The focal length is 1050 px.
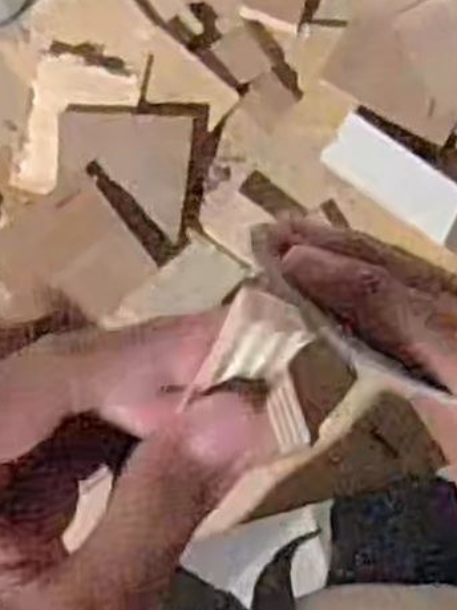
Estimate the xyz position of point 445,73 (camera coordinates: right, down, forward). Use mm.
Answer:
(142, -151, 674)

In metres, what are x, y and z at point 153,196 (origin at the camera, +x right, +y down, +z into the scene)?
(-0.047, -0.069, 0.669)

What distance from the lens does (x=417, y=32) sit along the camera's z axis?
2.219ft

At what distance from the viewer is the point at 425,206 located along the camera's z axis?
2.169ft

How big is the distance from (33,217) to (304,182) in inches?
6.89

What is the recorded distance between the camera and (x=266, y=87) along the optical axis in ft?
2.254

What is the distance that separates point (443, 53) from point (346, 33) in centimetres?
6.5

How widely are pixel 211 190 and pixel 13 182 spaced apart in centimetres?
12.6

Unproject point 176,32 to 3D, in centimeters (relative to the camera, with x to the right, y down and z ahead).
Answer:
(-3.4, -17.9, 68.3)

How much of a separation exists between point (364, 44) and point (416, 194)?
4.27 inches

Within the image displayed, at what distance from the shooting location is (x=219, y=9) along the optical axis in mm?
687

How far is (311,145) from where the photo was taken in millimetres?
688

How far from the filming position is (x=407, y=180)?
2.173 feet

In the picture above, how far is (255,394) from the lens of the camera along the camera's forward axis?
0.781ft

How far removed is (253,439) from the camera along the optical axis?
0.238 m

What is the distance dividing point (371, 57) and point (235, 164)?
114 millimetres

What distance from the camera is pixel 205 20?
2.252ft
